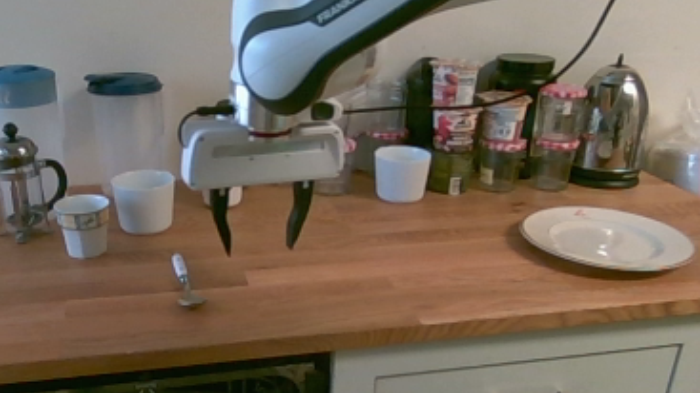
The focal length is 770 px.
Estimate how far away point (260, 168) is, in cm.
91.8
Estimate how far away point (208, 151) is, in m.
0.887
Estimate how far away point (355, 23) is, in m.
0.670
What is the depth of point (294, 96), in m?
0.724
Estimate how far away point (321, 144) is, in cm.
93.1
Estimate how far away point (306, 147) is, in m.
0.927
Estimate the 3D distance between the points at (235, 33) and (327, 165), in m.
0.199
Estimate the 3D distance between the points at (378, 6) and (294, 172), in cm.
30.6
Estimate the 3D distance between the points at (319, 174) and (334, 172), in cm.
2.0
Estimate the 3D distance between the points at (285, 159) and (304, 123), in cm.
5.6
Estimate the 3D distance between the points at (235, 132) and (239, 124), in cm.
1.0
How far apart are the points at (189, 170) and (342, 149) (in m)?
0.190
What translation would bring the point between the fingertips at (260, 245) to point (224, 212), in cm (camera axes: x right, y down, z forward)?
-4.4, -3.8, -5.3
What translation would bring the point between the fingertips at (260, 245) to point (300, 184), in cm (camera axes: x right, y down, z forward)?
5.0, -7.5, -3.9
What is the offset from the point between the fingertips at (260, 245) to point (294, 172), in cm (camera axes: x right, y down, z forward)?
4.2, -8.7, -5.8
